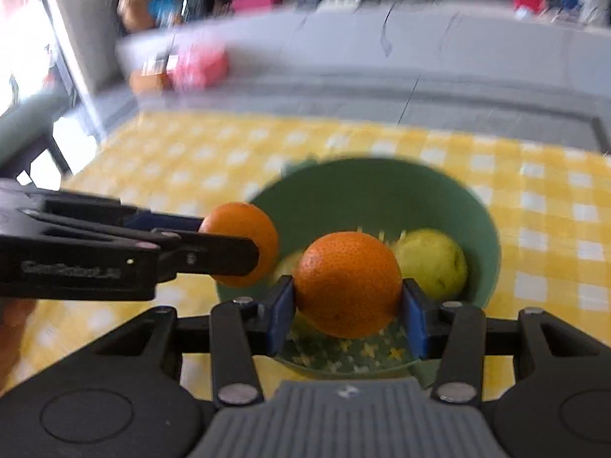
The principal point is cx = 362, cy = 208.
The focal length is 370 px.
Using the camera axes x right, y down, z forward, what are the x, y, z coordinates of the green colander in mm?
(28, -1, 328)
